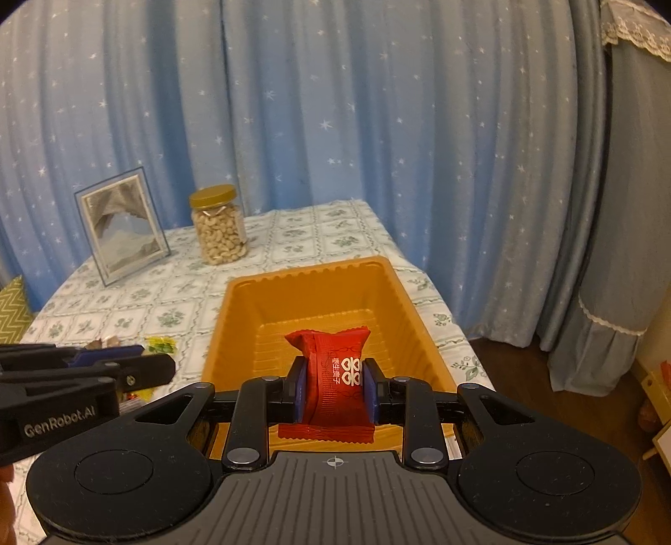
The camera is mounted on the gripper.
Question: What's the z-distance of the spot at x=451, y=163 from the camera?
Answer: 81.8 centimetres

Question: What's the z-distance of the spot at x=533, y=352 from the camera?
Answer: 123.8 centimetres

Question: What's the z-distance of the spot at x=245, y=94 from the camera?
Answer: 66.8 centimetres

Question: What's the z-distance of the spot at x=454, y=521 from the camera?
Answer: 3.8 centimetres

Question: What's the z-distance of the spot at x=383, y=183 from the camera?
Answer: 90.5 centimetres

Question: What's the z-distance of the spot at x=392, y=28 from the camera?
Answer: 63.8 centimetres

